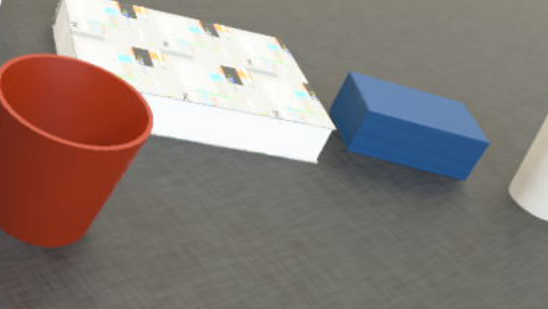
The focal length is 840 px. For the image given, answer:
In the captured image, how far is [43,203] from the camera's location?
435 millimetres

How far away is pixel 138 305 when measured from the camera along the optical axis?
0.46 meters

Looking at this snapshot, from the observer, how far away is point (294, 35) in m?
0.86

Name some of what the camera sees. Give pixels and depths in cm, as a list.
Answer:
- cup (49, 169): 41.9 cm
- book (198, 76): 62.6 cm
- block (407, 127): 69.4 cm

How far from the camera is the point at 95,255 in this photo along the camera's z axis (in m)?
0.47

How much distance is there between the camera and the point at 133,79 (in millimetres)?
582

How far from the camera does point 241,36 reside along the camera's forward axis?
71.7 cm

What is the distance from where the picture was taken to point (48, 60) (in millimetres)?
469

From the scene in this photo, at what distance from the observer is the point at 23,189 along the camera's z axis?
43.1cm
